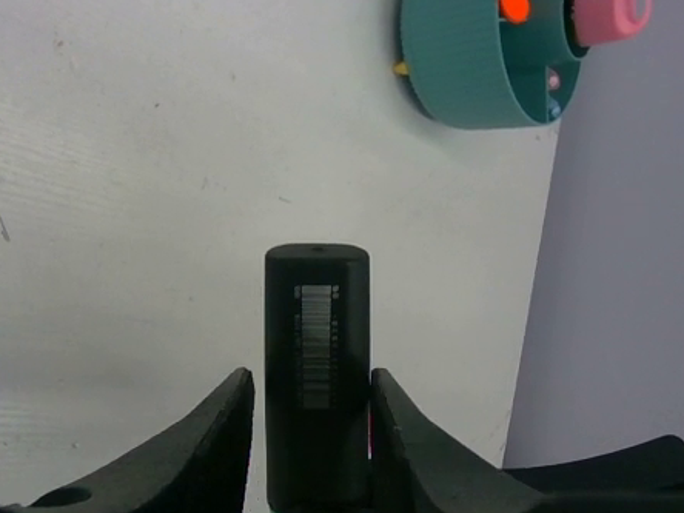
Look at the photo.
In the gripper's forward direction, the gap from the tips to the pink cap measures 32.3 centimeters.
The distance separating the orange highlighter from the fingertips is 34.9 centimeters.
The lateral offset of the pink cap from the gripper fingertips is 18.7 centimeters to the right.
